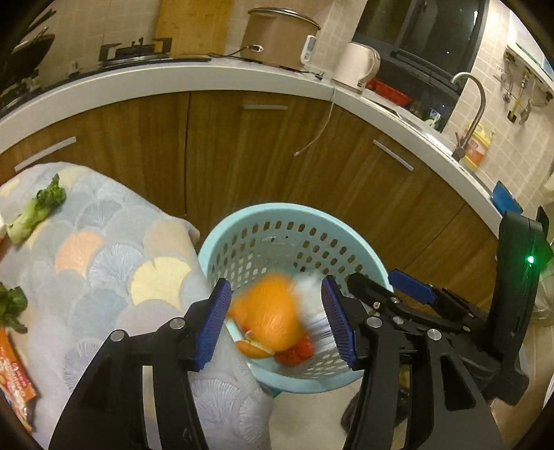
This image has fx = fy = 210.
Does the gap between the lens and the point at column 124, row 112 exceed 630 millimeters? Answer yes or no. No
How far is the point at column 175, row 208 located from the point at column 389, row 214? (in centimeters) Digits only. 61.4
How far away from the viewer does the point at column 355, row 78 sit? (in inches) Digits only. 27.5
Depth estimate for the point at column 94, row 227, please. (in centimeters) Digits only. 15.0
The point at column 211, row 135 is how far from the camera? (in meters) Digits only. 0.435
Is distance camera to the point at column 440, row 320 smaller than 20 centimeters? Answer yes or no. Yes
